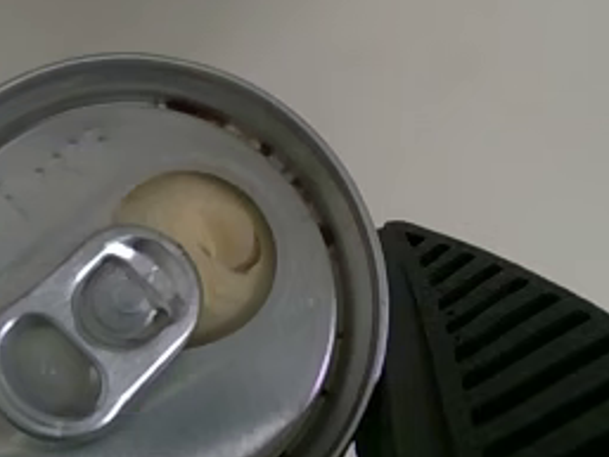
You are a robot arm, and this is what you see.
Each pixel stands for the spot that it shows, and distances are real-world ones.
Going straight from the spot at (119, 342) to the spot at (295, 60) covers 19.6 cm.
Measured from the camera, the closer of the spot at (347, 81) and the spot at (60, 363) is the spot at (60, 363).
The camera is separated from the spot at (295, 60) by 28.1 cm.
